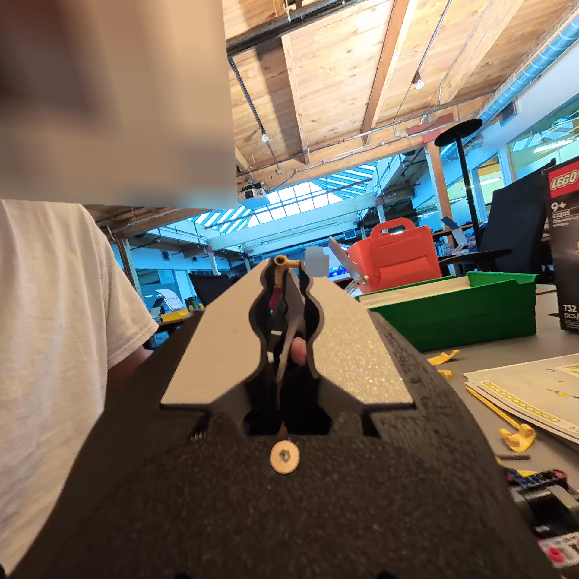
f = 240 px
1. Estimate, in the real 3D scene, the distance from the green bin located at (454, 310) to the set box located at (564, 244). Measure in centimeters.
~17.8 centimeters
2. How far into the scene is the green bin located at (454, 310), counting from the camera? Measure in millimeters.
~422 millimeters
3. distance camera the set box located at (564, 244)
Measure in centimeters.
~37.2 centimeters
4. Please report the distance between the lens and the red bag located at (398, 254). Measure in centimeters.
~97.3 centimeters
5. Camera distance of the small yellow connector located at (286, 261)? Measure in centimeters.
~15.0 centimeters
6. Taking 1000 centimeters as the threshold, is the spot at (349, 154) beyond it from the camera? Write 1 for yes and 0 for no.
0
